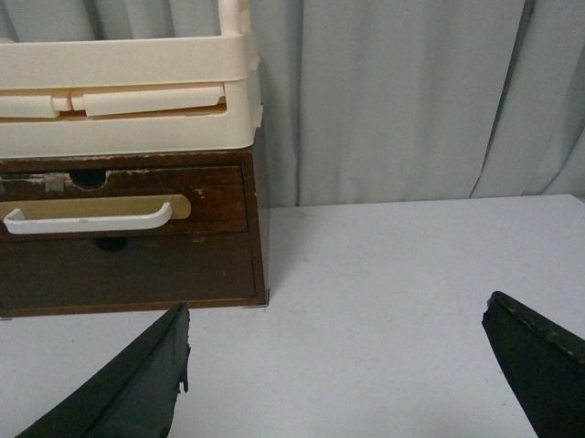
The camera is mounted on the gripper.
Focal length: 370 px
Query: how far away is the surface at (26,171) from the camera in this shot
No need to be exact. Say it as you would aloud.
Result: thirty-eight centimetres
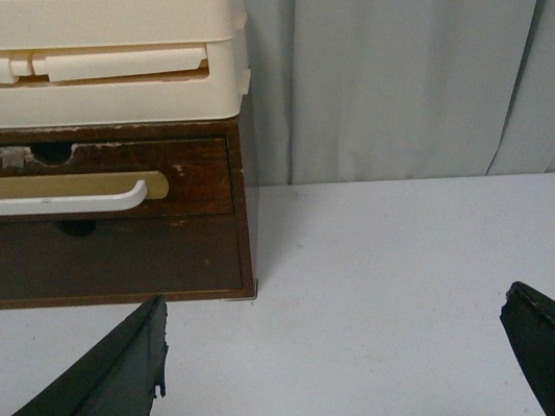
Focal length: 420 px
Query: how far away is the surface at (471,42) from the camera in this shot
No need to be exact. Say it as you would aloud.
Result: fifty-seven centimetres
